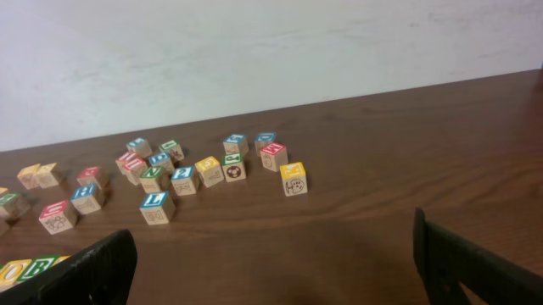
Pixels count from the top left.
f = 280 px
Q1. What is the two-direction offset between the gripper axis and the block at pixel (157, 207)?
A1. 0.142 m to the left and 0.137 m down.

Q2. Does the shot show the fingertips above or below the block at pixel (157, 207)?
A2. Below.

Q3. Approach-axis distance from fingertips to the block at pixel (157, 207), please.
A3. 0.212 m.

